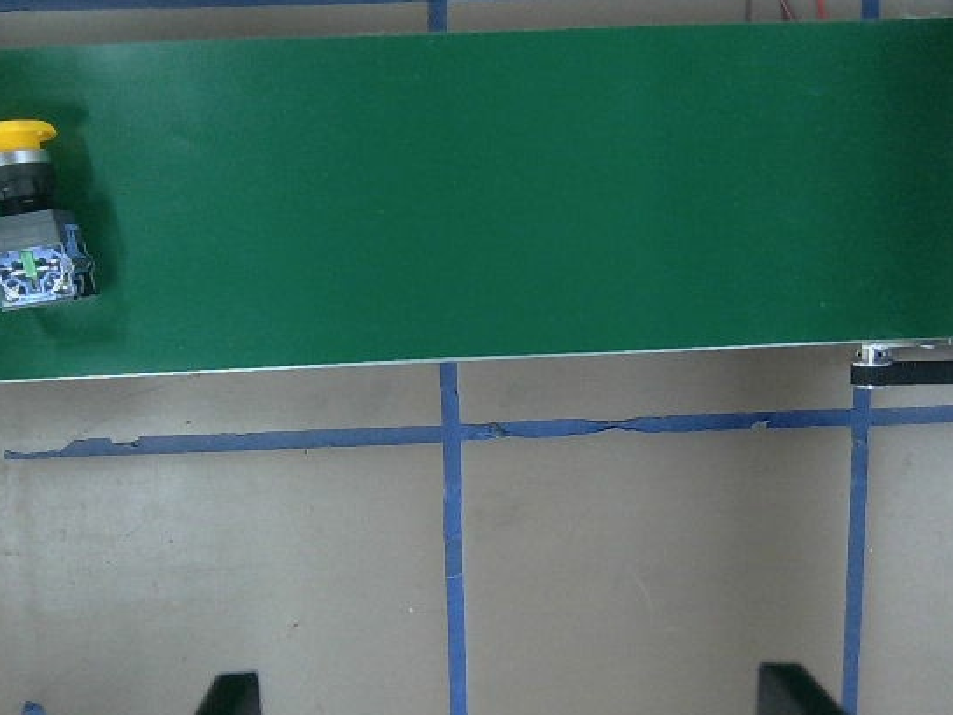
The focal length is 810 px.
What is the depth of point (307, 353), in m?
0.384
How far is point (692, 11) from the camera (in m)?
0.440
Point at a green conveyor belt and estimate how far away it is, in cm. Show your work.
Pixel: (458, 197)
Edge pixels: (432, 38), (446, 356)
Apparent size = √((446 − 432)² + (356 − 38)²) = 318 px
Real size ≈ 14.6 cm
Depth = focal length × real size / apparent size = 810 × 14.6 / 318 = 37.2 cm
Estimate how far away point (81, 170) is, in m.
0.376
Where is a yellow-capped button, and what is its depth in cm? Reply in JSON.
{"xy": [9, 135], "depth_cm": 35.4}
